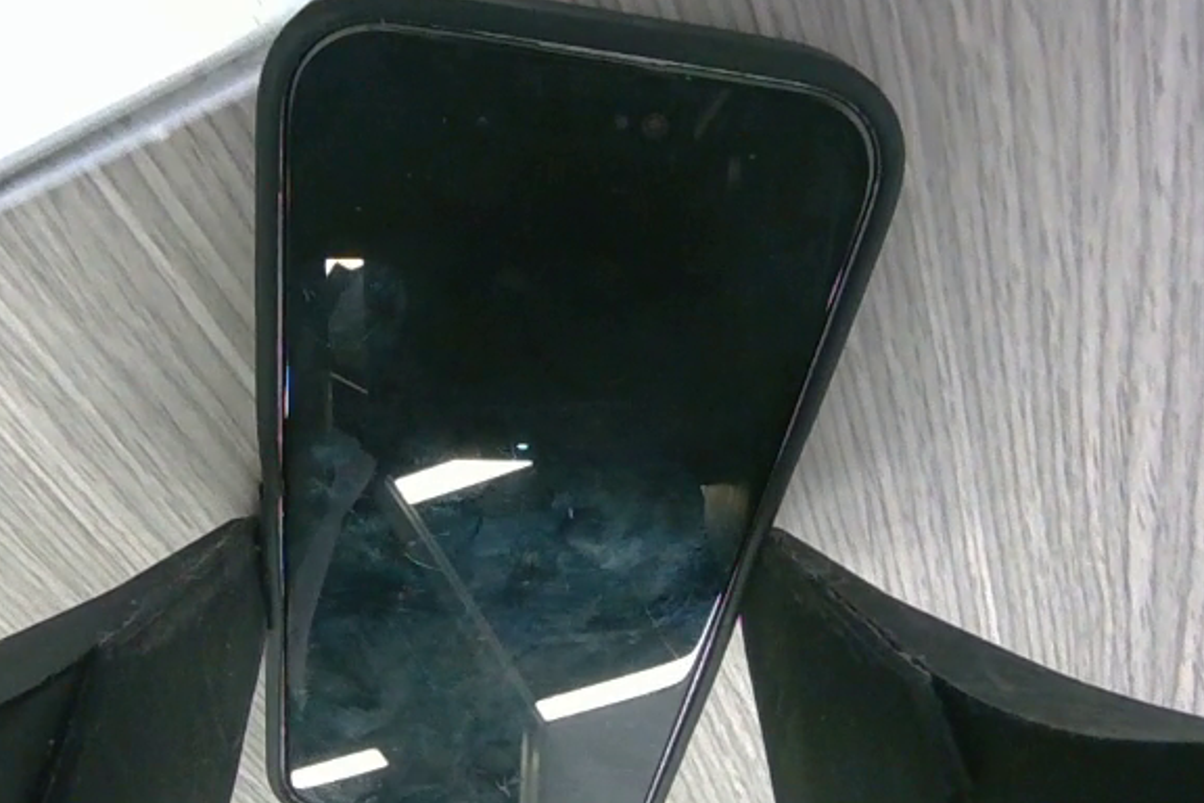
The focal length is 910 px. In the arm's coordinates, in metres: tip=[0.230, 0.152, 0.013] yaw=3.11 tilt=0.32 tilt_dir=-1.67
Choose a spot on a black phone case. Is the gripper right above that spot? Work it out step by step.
Black phone case: at (371, 3)
Going straight down, the gripper lands at: (497, 546)
Error right in the image ≈ -0.014 m
Error up in the image ≈ 0.083 m
Image right, in the arm's axes = (cos(yaw), sin(yaw)) = (cos(3.11), sin(3.11)) = (-1.000, 0.032)
Image up, in the arm's axes = (-sin(yaw), cos(yaw)) = (-0.032, -1.000)
Move = error right × image right + error up × image up = -0.014 × (-1.000, 0.032) + 0.083 × (-0.032, -1.000) = (0.011, -0.083) m
Target = tip + move = (0.230, 0.152) + (0.011, -0.083) = (0.241, 0.069) m
Distance to move = √(0.011² + (-0.083)²) = 0.084 m
Lined up (within 0.02 m)? 0.084 ≥ 0.02, so no
